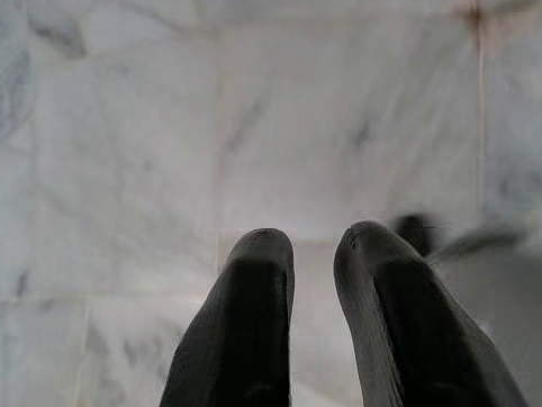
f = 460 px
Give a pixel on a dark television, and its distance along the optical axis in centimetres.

no dark television in view

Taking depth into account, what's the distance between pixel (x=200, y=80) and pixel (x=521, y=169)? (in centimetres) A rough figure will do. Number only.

47

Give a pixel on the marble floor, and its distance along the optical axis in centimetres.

(x=144, y=109), 71 centimeters

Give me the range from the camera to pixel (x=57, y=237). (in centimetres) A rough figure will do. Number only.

76

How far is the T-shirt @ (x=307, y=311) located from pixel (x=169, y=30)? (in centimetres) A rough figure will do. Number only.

T-shirt not visible

